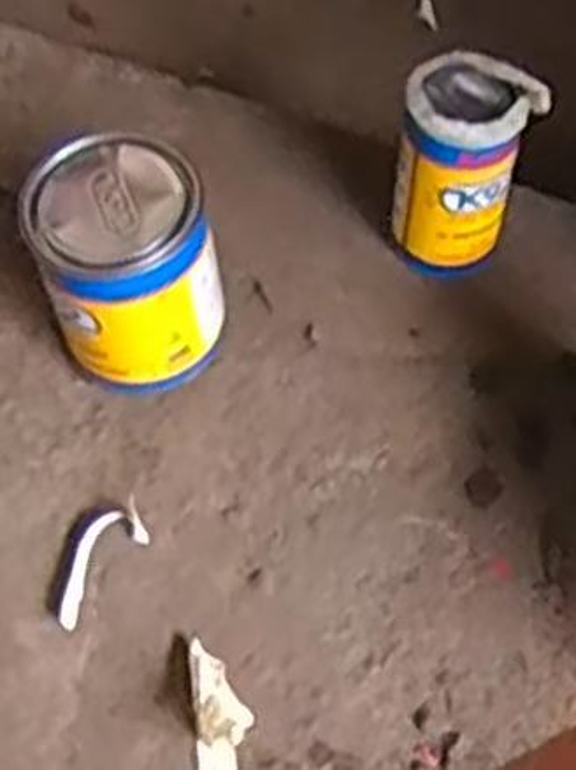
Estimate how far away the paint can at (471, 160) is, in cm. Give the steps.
Edge pixels: (500, 59), (416, 265)
True size ≈ 14.4 cm
Size in pixels = sqrt((500 - 416)^2 + (265 - 59)^2) = 222 px
Focal length ≈ 1320 px
Depth = focal length * true size / size in pixels = 1320 * 14.4 / 222 = 85.6 cm
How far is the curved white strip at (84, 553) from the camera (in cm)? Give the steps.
Edge pixels: (139, 514), (53, 613)
True size ≈ 7.8 cm
Size in pixels = sqrt((139 - 53)^2 + (613 - 514)^2) = 131 px
Depth = focal length * true size / size in pixels = 1320 * 7.8 / 131 = 78.6 cm
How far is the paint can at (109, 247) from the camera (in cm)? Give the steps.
Edge pixels: (124, 133), (124, 391)
True size ≈ 16.0 cm
Size in pixels = 391 - 133 = 258 px
Depth = focal length * true size / size in pixels = 1320 * 16.0 / 258 = 81.9 cm
